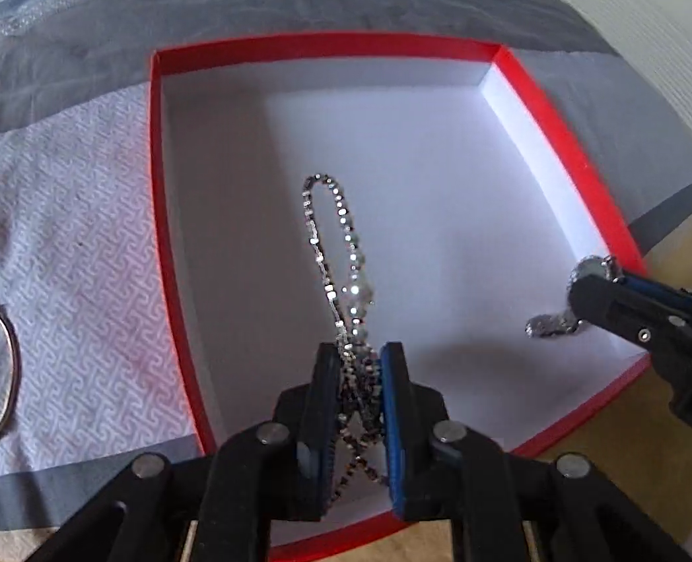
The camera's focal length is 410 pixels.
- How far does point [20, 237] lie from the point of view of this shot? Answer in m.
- Around 0.14 meters.
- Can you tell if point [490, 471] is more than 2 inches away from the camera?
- yes
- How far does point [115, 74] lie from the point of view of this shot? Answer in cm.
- I'd say 19 centimeters.
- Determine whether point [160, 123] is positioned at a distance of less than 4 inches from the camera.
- no
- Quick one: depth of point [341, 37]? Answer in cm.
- It's about 18 centimeters away.
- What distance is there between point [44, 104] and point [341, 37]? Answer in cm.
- That's roughly 18 centimeters.
